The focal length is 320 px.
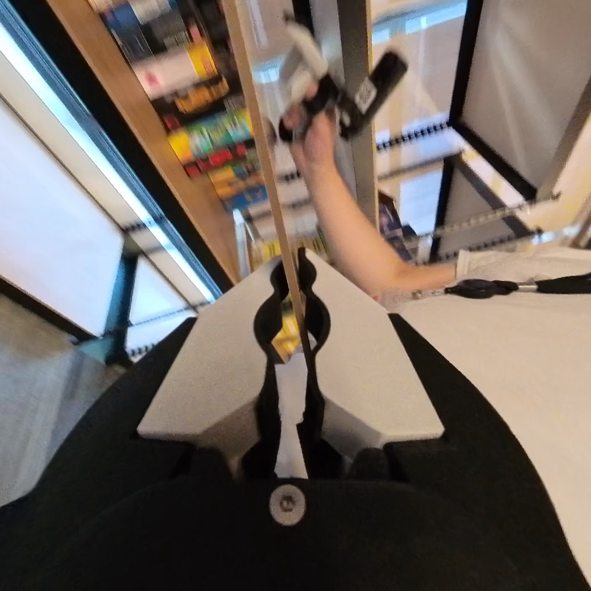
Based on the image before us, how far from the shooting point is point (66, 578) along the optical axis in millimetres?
45

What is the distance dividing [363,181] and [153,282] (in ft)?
4.267

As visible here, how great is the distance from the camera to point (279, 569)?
0.045 metres

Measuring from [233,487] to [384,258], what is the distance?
50.8 centimetres

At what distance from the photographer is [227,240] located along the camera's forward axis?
1178 millimetres

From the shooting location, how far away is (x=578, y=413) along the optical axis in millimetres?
211

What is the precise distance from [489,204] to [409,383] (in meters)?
1.527

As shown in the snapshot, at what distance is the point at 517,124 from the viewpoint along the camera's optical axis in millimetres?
1085

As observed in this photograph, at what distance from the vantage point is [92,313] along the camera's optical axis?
47.85 inches

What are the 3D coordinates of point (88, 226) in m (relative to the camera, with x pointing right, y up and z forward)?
(-0.865, 0.297, 1.323)

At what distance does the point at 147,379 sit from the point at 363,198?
933 mm

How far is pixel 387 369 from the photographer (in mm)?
78

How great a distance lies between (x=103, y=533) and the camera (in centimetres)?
4.9

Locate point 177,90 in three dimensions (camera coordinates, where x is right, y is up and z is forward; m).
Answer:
(-0.297, 0.521, 0.782)

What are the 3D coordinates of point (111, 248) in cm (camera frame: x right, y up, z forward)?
(-83.5, 22.1, 144.5)

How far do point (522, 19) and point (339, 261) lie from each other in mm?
1065

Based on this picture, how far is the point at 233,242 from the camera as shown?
4.109ft

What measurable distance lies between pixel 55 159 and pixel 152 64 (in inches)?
31.36
